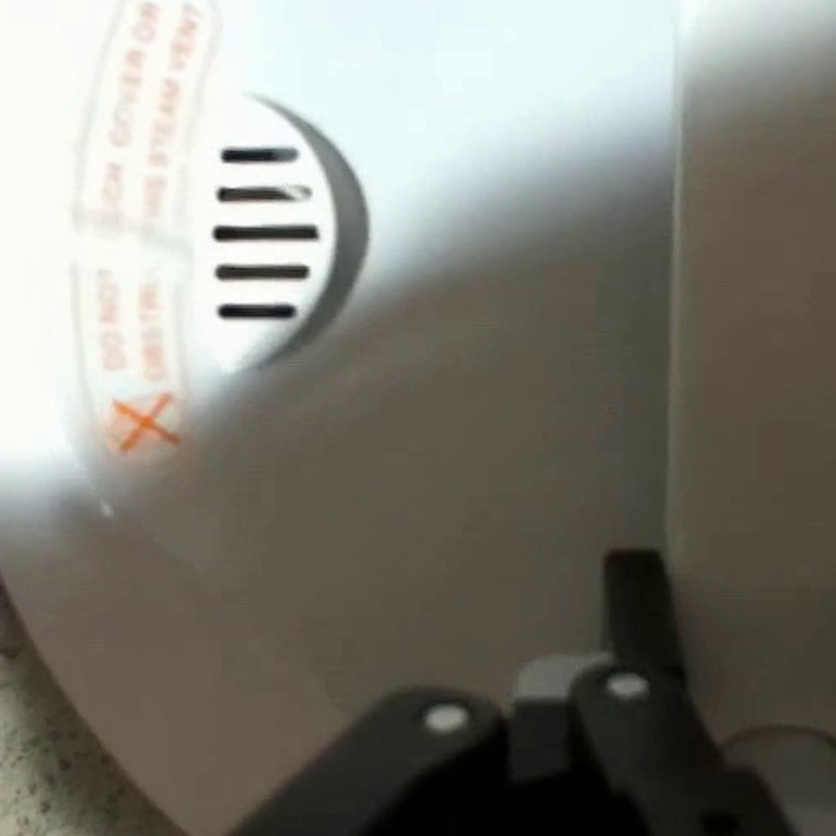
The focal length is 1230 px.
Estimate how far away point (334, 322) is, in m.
0.188
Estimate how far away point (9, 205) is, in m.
0.185
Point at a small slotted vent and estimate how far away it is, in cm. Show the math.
Pixel: (270, 213)
Edges: (257, 363), (275, 111)
Apparent span = sqrt((275 - 257)^2 + (363 - 111)^2) = 253 px
Actual span ≈ 3.7 cm
Distance from the camera = focal length * actual span / apparent span = 1230 * 3.7 / 253 = 18.0 cm
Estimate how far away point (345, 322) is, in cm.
18.8
